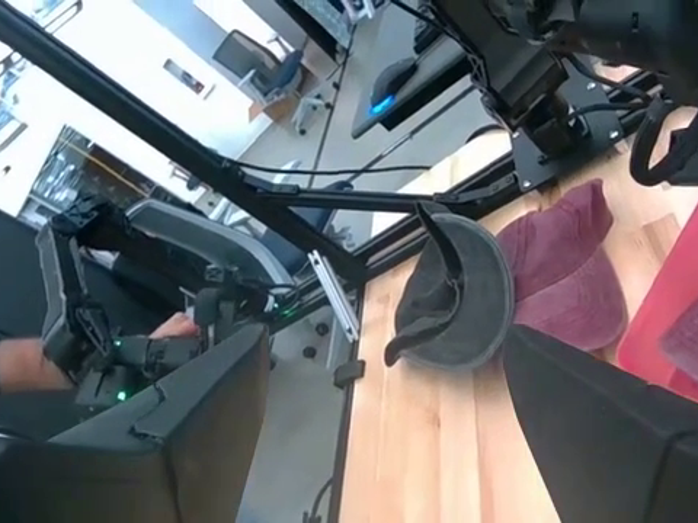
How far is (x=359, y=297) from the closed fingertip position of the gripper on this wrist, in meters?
0.67

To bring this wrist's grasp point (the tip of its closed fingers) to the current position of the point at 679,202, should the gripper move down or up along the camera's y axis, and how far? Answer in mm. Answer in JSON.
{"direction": "up", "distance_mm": 75}

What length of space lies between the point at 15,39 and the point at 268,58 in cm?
487.7

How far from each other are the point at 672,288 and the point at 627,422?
13.58 inches

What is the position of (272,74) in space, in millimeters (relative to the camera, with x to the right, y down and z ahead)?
(-819, -1997, 5029)

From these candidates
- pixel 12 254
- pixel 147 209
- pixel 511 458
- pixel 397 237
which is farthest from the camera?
pixel 12 254

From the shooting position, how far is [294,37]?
5059 millimetres

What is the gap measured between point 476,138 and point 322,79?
484.7cm

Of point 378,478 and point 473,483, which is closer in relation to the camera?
point 473,483

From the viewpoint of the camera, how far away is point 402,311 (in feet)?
2.00

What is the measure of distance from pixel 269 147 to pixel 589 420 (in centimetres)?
540.3

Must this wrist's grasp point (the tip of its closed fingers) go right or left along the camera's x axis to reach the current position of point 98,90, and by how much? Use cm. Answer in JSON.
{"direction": "left", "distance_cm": 31.6}

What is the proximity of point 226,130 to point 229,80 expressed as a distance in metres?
0.51

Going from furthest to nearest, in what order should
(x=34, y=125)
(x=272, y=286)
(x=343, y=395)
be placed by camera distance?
(x=34, y=125) > (x=272, y=286) > (x=343, y=395)

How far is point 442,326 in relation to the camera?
0.54m

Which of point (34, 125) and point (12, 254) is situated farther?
point (34, 125)

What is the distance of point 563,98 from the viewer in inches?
21.43

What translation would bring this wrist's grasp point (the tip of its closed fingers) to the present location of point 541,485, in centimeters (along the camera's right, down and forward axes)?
(15.5, 17.3, 29.1)

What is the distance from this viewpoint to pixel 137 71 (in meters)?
4.69

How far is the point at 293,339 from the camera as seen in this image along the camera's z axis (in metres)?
2.68

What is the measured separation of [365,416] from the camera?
24.10 inches

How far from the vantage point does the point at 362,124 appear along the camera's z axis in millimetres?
1006

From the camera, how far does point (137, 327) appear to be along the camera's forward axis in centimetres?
230.2

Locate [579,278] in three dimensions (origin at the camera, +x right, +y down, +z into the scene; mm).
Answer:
(216, 16, 442)

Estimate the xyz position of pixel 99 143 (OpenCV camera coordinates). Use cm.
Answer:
(-226.7, -107.7, 423.9)

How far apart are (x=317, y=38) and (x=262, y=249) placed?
13.345 feet
